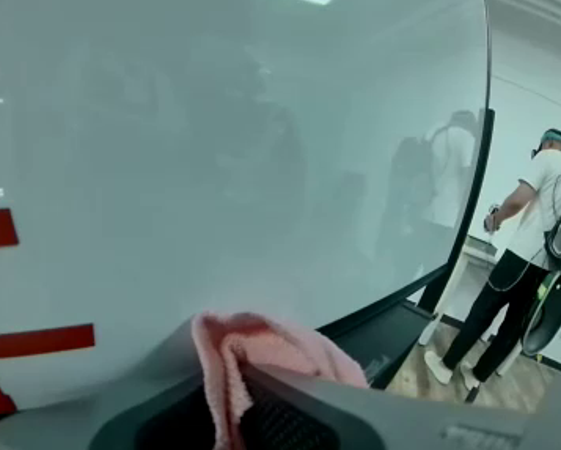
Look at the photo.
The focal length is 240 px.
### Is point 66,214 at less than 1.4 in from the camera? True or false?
False

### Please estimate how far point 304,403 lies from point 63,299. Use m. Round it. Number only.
0.10

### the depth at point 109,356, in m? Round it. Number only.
0.08

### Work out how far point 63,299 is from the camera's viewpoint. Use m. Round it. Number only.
0.07

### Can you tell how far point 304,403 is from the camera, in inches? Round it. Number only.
3

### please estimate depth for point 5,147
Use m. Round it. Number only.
0.04

